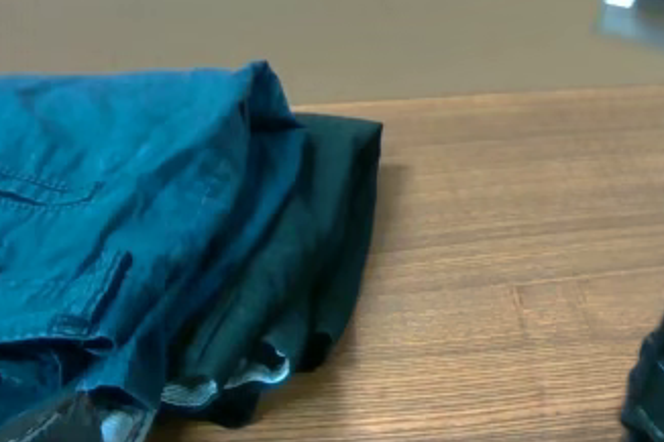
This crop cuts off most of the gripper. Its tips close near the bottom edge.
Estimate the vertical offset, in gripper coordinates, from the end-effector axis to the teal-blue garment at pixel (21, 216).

Down by 0.064 m

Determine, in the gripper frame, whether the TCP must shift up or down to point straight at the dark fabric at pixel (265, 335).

Down

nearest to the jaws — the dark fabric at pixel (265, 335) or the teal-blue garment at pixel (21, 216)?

The dark fabric

